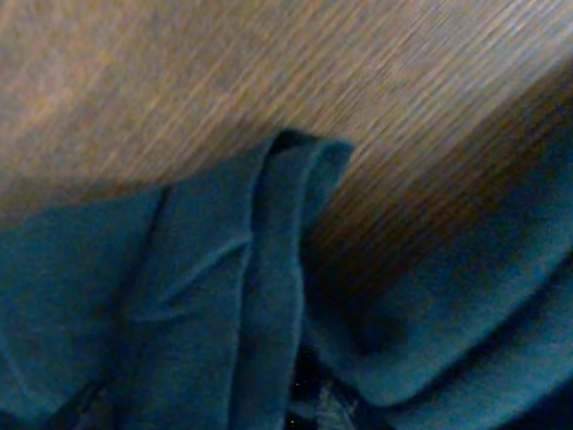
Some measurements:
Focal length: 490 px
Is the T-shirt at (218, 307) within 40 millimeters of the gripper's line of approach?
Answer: Yep.
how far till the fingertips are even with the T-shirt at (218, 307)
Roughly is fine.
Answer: Estimated 1 centimeter.
